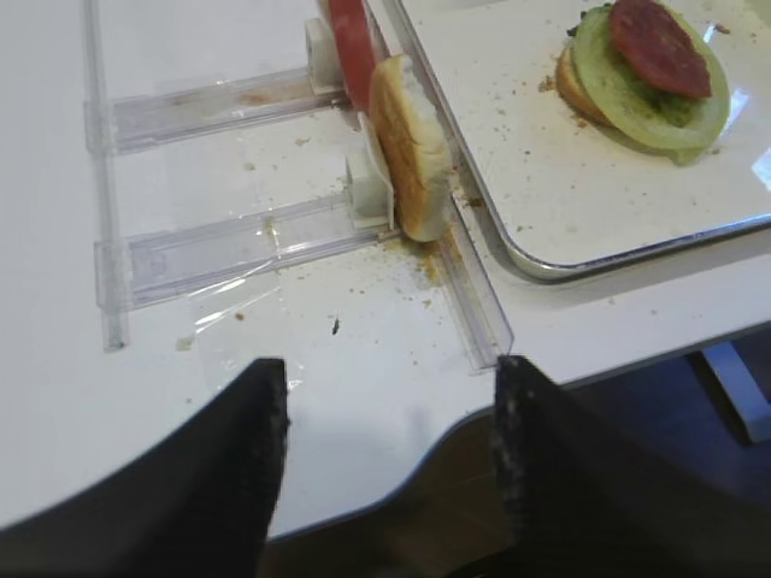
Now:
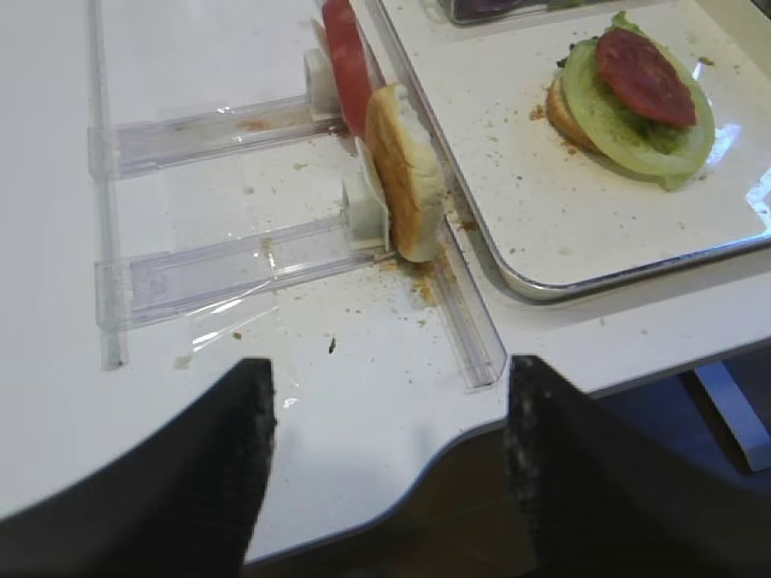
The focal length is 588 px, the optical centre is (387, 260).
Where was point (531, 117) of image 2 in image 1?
[540, 89]
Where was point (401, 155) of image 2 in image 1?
[406, 132]
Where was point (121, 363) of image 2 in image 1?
[122, 344]
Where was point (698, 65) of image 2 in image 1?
[709, 32]
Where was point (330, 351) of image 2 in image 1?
[334, 332]
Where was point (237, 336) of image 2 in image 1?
[240, 317]
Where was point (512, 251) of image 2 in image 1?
[519, 228]
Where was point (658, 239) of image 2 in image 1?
[669, 215]
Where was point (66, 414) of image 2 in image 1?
[69, 396]
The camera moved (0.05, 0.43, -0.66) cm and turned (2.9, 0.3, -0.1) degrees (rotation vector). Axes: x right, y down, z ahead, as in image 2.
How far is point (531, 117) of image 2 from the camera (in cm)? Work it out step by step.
Match in image 1: (540, 89)
Lens distortion: small
With the camera's turn undone = (540, 89) rotated by (-2.9, -0.3, 0.1) degrees = (535, 121)
Disparity in x = 535 - 531 = 4 px, too small to triangulate
Depth ~ 38.0 cm
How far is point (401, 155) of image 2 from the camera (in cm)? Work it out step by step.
Match in image 1: (406, 132)
Lens distortion: small
With the camera's turn undone = (406, 132) rotated by (-2.9, -0.3, 0.1) degrees = (403, 163)
Disparity in y = 163 - 155 = 8 px, too small to triangulate
Depth ~ 26.1 cm
